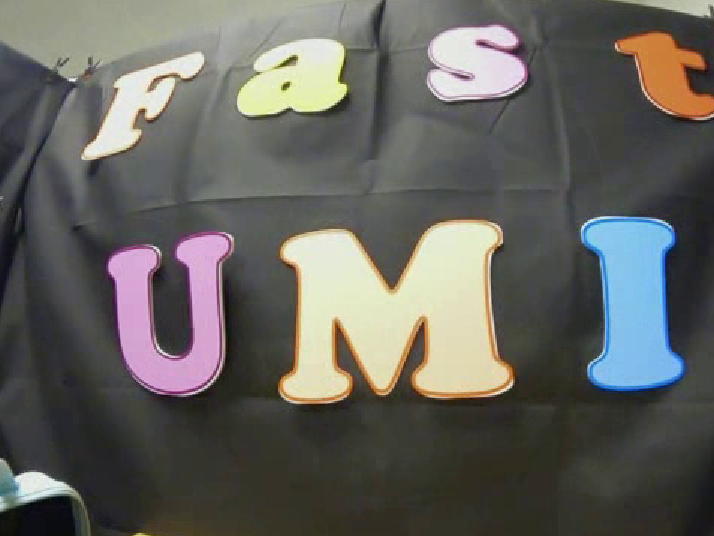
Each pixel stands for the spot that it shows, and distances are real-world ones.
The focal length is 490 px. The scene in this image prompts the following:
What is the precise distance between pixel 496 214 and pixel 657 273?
0.992 feet

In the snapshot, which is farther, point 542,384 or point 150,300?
point 150,300

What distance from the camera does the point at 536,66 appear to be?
893 mm

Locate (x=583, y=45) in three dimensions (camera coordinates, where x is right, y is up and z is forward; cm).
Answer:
(45.3, 59.5, 88.1)

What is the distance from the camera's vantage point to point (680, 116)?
771 mm

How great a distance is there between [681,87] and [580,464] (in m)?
0.89

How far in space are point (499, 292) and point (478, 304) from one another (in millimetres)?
42

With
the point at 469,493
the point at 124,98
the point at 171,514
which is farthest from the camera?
the point at 124,98

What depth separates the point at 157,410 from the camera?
84.9cm

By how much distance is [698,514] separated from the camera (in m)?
0.57

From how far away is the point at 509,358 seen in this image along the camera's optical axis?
0.73 metres

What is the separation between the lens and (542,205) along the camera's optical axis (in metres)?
0.80

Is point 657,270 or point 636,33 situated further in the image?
point 636,33

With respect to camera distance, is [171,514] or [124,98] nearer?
[171,514]

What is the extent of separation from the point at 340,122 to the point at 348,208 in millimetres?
229

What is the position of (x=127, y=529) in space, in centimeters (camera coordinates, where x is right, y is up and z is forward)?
(-53.0, -58.9, 81.5)

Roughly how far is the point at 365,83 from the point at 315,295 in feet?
1.74

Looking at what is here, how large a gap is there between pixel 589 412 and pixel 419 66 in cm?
85.1

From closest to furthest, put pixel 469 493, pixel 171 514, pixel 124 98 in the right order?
pixel 469 493, pixel 171 514, pixel 124 98

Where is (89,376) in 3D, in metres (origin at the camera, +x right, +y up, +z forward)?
(-0.590, -0.223, 0.907)

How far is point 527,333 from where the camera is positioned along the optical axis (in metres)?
0.73

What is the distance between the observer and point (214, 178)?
0.96 m

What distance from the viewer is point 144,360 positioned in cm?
87.9
